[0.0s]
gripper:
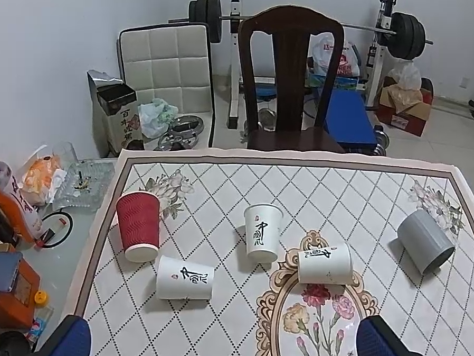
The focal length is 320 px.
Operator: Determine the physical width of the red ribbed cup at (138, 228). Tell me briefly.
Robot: Somewhere near 7.1 cm.
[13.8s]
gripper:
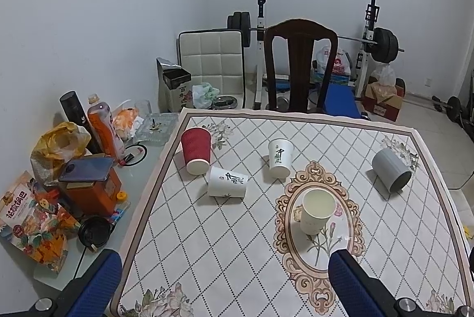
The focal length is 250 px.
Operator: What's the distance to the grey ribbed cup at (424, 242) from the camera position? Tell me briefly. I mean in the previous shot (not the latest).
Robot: The depth is 48.8 cm.
